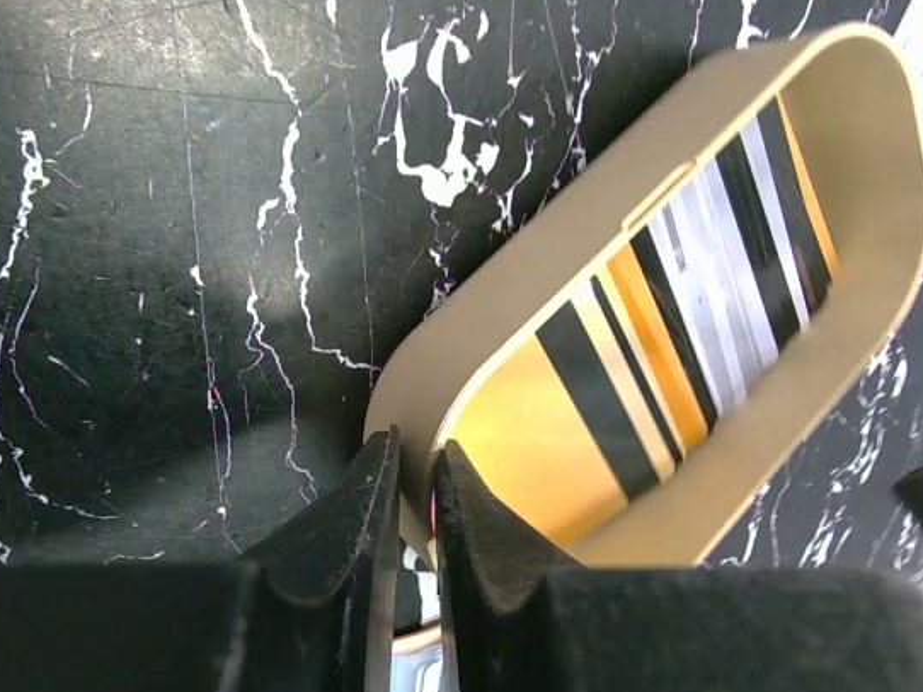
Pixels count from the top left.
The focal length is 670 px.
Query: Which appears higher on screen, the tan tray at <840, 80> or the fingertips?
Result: The tan tray at <840, 80>.
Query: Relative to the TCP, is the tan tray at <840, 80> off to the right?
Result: Yes.
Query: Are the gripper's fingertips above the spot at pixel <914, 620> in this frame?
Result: Yes.
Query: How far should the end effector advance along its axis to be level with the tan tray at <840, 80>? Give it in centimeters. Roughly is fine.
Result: 10 cm.
